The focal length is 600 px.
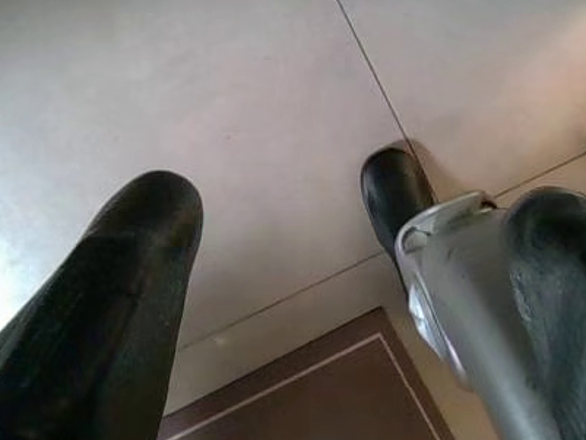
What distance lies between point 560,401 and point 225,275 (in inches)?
24.10

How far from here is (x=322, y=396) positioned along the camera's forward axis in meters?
0.64

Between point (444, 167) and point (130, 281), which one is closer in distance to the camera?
point (130, 281)

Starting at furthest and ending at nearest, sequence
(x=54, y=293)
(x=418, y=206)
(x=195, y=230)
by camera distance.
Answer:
(x=418, y=206) → (x=195, y=230) → (x=54, y=293)

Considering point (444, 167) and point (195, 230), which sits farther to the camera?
point (444, 167)

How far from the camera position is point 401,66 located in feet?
2.03

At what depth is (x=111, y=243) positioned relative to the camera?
76mm

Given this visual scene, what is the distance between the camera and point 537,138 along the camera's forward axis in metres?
0.63

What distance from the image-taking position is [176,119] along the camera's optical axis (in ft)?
2.13

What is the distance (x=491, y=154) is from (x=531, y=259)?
57.8cm

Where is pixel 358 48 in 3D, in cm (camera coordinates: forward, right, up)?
(61.7, 7.0, 18.2)

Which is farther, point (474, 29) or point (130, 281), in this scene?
point (474, 29)

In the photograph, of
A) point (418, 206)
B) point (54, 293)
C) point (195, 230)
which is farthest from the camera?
point (418, 206)

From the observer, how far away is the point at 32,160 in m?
0.67

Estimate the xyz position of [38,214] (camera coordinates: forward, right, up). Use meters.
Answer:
(0.682, -0.287, 0.008)

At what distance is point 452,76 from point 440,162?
93mm

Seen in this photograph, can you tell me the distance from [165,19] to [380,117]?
252 mm

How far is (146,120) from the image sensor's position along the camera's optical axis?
0.65 m

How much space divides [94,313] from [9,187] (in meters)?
0.68

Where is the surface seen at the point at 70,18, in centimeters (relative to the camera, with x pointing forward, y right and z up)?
(63.1, -23.9, 21.7)

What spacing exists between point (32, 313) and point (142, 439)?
0.02m

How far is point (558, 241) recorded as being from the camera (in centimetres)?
8.3

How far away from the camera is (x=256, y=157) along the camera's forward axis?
65.1 cm
